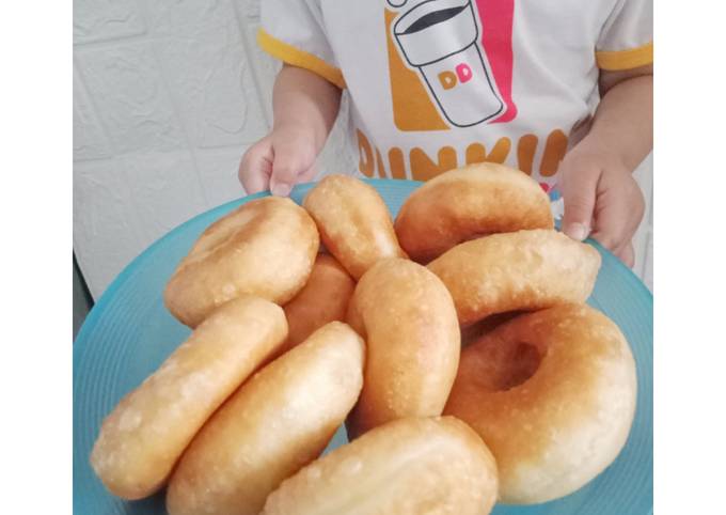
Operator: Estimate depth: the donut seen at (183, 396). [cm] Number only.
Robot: 30.7
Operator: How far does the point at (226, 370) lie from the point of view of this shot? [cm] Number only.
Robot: 31.3
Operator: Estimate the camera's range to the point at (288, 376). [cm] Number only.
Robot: 30.8
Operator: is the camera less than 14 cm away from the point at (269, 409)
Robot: No
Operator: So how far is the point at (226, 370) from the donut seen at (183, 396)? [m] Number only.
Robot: 0.018
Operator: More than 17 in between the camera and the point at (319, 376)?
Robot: No
